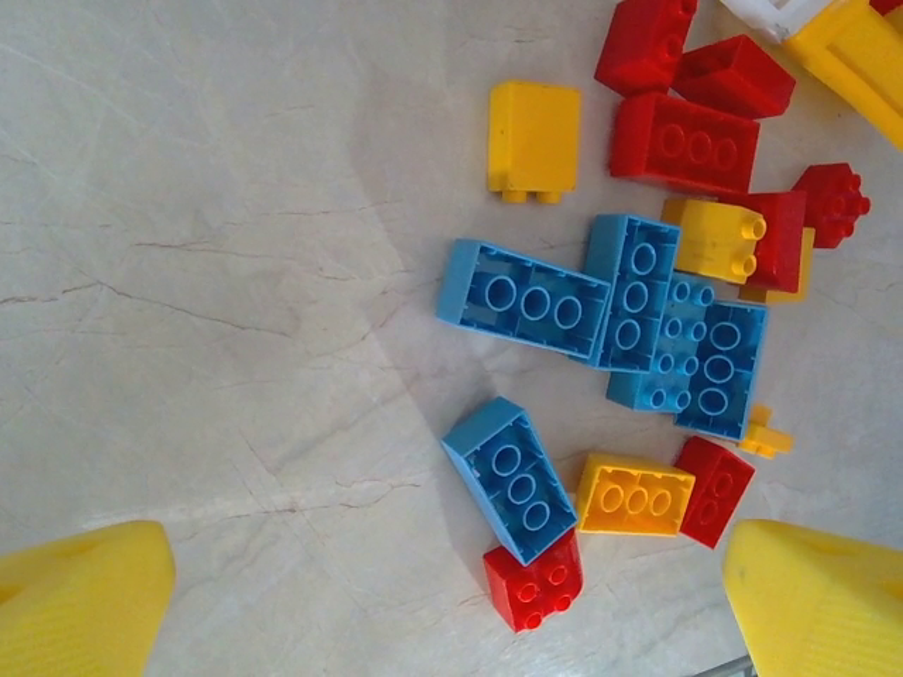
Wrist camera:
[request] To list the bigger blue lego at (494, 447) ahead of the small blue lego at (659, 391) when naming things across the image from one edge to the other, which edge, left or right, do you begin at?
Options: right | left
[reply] left
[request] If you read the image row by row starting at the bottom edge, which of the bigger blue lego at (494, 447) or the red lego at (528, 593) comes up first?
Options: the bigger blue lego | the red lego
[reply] the red lego
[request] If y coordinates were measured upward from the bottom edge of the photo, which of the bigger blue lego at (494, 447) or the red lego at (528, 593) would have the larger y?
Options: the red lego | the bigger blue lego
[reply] the bigger blue lego
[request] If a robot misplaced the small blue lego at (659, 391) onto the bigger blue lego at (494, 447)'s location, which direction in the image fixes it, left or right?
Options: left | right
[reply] right
